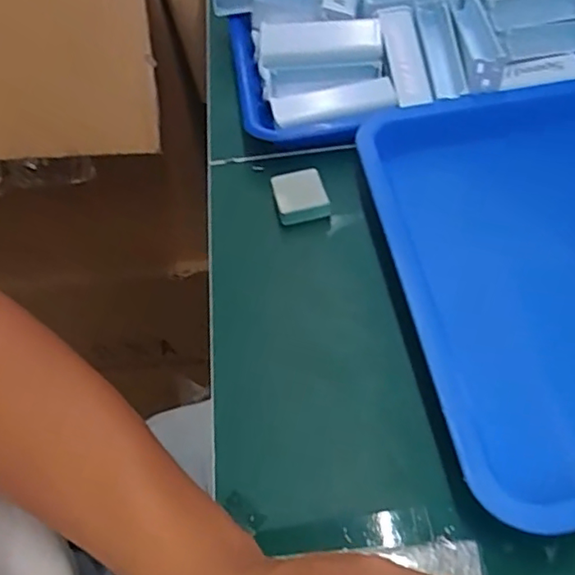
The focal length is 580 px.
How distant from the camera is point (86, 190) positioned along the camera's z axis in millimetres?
672

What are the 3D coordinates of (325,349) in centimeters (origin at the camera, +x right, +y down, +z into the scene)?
(2.5, 4.1, 37.2)

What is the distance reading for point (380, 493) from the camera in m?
0.310

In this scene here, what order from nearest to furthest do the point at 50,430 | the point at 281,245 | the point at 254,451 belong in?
the point at 50,430 < the point at 254,451 < the point at 281,245

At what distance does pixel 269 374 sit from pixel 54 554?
0.541 feet

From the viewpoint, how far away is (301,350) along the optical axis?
37.5 centimetres

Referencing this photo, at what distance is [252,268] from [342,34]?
0.226 meters

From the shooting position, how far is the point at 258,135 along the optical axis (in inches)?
18.73

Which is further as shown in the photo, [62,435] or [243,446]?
[243,446]

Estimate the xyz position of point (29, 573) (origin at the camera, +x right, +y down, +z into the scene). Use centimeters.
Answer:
(-14.4, 16.1, 32.2)

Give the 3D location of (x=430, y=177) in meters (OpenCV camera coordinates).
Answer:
(0.118, -0.089, 0.476)

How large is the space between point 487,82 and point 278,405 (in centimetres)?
30.8

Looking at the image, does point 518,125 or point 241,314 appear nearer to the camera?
point 241,314

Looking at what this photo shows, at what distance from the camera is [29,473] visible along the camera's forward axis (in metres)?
0.293

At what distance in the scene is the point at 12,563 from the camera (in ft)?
1.049

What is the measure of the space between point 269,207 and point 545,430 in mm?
298

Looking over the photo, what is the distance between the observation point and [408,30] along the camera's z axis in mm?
511

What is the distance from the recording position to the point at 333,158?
47.2 centimetres

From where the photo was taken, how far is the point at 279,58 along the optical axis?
1.642 ft

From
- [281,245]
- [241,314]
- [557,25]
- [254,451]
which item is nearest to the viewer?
[254,451]

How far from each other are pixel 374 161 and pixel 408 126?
0.125ft

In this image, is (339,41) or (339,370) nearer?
(339,370)

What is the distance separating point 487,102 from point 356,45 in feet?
0.395
